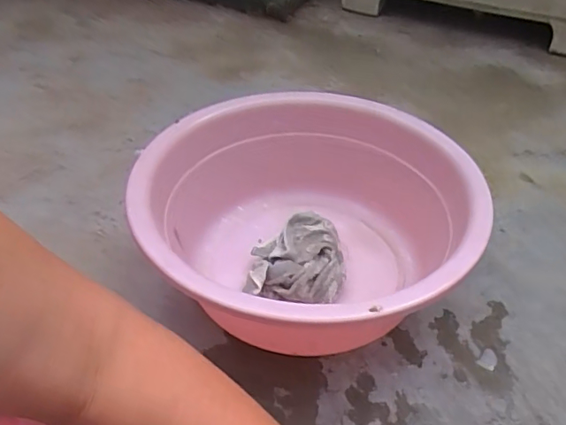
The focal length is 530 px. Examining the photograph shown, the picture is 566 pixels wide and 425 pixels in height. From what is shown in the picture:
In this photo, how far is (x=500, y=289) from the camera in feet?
2.46

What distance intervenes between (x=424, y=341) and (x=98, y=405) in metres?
0.51

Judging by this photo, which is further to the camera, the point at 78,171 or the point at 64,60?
the point at 64,60

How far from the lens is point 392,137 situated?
2.547 ft

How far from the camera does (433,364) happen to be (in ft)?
2.15

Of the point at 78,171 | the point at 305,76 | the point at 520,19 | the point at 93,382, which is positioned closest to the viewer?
the point at 93,382

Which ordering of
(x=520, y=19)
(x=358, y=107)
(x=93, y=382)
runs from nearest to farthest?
(x=93, y=382) < (x=358, y=107) < (x=520, y=19)

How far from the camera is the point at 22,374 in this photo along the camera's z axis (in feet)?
0.77

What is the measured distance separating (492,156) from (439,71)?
32.7 centimetres

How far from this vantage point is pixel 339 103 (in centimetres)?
81.1

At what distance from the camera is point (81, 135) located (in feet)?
3.22

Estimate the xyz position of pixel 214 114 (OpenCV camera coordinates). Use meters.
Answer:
(-0.100, -0.143, 0.778)

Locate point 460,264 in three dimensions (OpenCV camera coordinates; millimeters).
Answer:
(192, 56, 563)

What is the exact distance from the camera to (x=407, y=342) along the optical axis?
0.68 m

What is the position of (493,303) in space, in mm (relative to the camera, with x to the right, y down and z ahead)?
(298, 128, 732)

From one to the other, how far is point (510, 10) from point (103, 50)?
1005 millimetres

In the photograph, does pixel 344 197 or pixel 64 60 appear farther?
pixel 64 60

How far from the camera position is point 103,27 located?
4.225 feet

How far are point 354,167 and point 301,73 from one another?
1.358 feet

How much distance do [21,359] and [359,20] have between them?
132.8 cm

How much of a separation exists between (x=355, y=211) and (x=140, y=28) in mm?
776

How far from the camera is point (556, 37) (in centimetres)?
135.3

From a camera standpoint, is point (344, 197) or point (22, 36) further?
point (22, 36)
